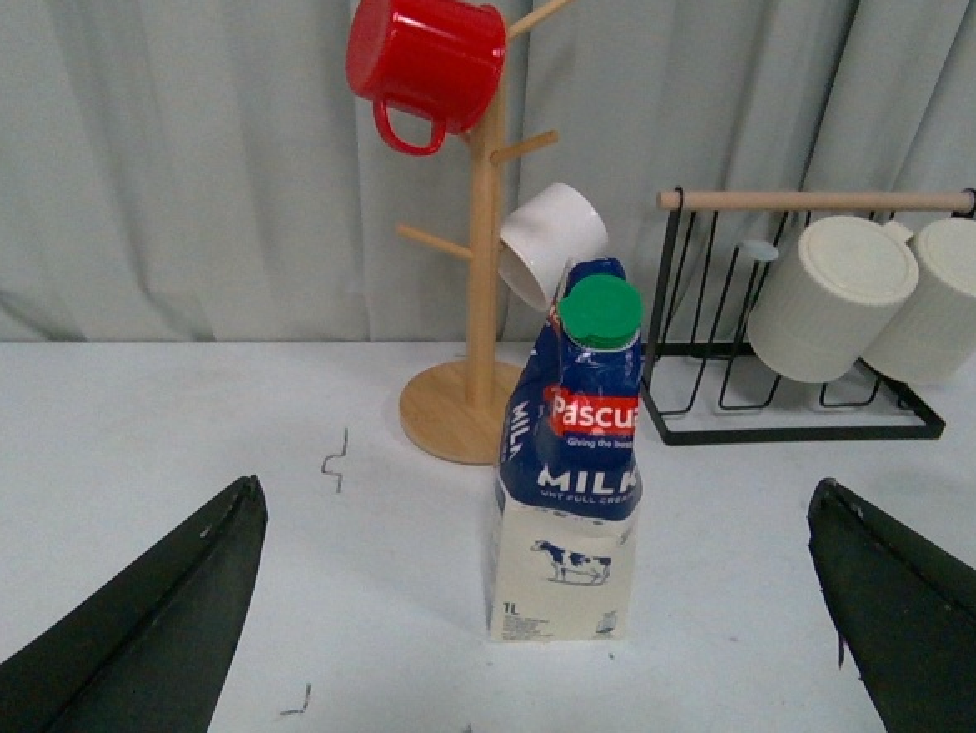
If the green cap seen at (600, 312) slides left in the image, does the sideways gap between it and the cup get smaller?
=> yes
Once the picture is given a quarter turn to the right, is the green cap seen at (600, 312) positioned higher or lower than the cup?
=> lower
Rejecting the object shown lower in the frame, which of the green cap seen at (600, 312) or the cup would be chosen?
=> the cup
